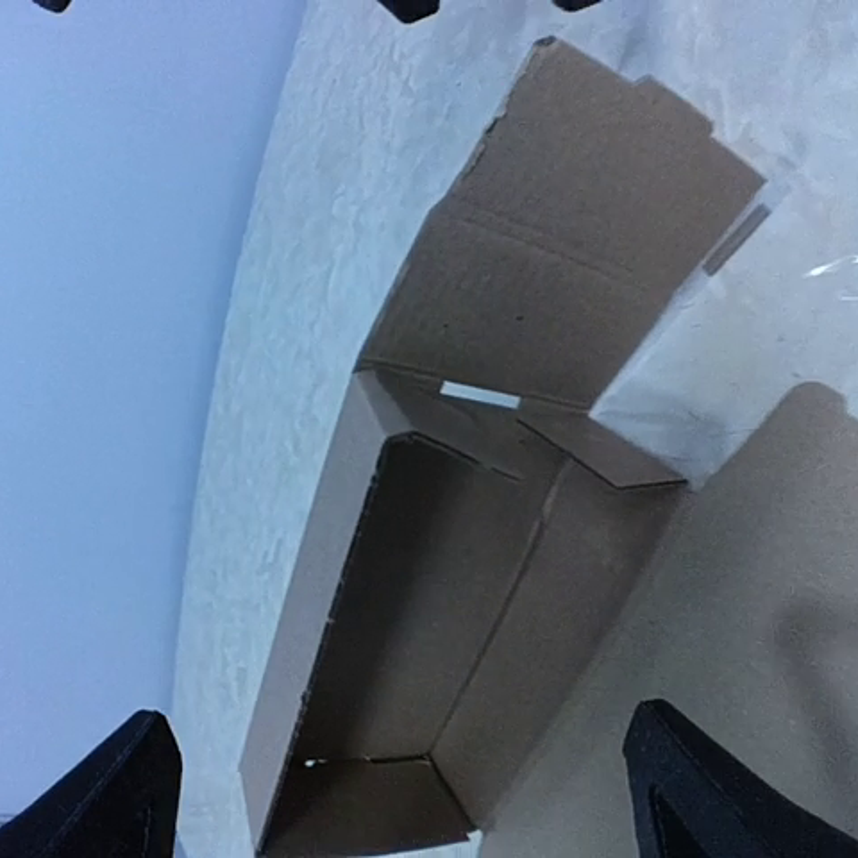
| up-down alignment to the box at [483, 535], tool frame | 4.8 cm down. |
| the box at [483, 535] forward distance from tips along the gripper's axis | 12.5 cm. |
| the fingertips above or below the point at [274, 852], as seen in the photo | Above. |
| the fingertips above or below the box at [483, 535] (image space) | Below. |
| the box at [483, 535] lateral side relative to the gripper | Right. |
